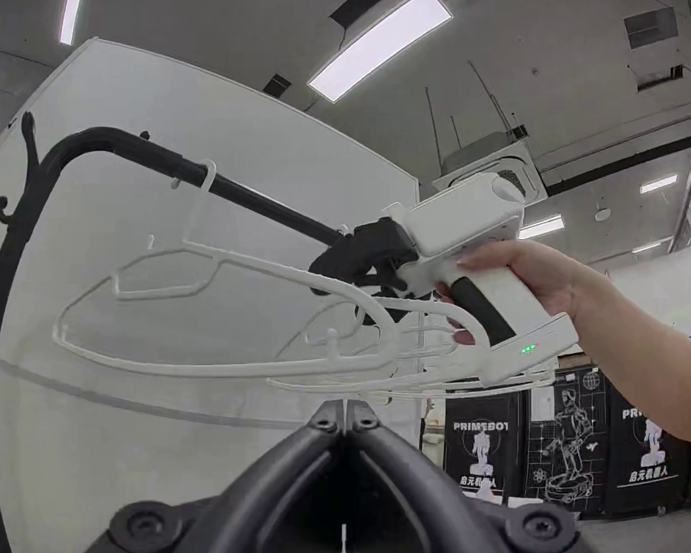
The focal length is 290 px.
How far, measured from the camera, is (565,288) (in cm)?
19.7

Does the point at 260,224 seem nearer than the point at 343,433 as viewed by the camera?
No

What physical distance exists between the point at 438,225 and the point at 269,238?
446 millimetres

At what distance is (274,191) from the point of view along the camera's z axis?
0.652 m

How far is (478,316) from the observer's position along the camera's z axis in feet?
0.714

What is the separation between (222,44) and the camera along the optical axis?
9.908 feet

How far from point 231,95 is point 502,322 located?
810mm

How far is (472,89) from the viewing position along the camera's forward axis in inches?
125.57

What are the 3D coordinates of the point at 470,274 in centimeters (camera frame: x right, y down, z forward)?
(10.4, -0.2, 23.0)

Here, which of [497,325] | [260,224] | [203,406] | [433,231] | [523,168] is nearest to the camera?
[497,325]

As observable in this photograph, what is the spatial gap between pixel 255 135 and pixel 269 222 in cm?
24.8

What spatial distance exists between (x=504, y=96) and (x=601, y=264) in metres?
3.455

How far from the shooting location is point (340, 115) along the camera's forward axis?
157.93 inches

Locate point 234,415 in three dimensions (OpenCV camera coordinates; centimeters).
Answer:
(-20.3, 25.1, 46.6)

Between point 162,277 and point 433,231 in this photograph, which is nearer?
point 433,231

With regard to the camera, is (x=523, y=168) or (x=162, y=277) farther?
(x=523, y=168)

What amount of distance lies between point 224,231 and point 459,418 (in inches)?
103.72

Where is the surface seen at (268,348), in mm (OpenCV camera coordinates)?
(-151, 140, 545)

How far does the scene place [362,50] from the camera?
165.2 cm

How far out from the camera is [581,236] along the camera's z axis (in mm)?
3658

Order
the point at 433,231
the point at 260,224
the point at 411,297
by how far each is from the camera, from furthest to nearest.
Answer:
the point at 260,224 > the point at 411,297 > the point at 433,231

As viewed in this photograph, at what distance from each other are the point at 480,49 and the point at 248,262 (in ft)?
13.682

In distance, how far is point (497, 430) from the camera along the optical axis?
2057 mm
